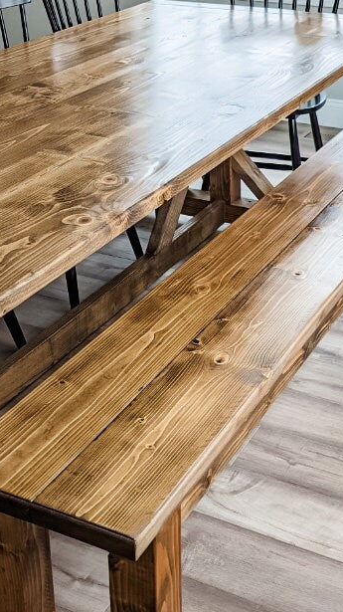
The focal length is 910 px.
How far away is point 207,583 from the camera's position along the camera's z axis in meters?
1.89

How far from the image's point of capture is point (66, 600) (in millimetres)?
1880

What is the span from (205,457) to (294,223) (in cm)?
99

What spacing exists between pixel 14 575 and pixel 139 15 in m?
2.32

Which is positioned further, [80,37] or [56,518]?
[80,37]

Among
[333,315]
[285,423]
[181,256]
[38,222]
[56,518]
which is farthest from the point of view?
[181,256]

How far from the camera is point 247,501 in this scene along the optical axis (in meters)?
2.10

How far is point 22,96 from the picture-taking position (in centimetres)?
239

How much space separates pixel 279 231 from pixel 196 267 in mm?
294

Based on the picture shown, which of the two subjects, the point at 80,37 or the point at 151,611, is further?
the point at 80,37

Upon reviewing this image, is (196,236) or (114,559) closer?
(114,559)

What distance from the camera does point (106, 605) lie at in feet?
6.10

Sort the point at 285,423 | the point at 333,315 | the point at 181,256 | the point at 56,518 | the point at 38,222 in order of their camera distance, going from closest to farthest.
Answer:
1. the point at 56,518
2. the point at 38,222
3. the point at 333,315
4. the point at 285,423
5. the point at 181,256

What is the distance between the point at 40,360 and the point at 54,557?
1.85 ft

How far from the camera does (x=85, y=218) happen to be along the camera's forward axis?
1.68 m

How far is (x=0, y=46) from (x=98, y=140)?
3.67 m

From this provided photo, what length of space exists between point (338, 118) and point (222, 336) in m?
3.00

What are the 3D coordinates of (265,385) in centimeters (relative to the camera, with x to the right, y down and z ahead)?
(17, 14, 163)

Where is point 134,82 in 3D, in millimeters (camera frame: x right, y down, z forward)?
(-102, -619, 2481)

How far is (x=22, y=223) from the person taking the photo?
1.67 m

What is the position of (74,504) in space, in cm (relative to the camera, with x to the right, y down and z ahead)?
(-14, 29, 136)

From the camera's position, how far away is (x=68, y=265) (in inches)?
61.5

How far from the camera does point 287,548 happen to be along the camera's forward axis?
1961mm
